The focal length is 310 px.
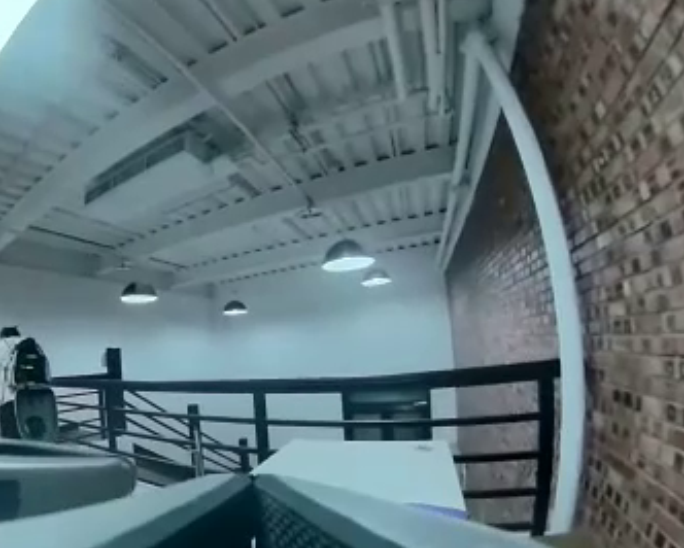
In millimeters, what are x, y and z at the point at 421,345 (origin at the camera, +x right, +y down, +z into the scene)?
(1571, 1342, 6085)

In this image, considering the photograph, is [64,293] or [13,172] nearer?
[13,172]

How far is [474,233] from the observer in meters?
3.367

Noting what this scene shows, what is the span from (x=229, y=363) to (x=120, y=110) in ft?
18.287

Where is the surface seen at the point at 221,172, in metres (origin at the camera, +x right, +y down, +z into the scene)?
(-0.977, -0.893, 2.477)

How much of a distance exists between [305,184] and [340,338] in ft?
11.725

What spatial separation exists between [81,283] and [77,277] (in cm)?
12.3

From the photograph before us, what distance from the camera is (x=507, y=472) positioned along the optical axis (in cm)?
230.1

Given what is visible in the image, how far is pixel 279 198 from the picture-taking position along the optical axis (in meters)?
3.549

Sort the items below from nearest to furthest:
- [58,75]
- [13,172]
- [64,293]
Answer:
[58,75] → [13,172] → [64,293]

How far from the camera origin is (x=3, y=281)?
266.3cm

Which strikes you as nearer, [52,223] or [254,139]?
[254,139]

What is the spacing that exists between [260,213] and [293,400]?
4.051 meters

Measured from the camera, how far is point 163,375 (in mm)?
4994

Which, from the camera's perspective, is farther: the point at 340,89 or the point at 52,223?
the point at 52,223

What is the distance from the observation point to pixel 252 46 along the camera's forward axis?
160.9cm

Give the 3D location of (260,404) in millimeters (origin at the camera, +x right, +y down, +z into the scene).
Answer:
(-418, 704, 1535)

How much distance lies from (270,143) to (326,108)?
50.1cm

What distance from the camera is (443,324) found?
6.043 m

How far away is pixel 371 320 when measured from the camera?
6.223m

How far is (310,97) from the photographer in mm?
2318

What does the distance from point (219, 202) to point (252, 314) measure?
131.41 inches

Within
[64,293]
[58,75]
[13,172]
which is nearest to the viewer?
[58,75]
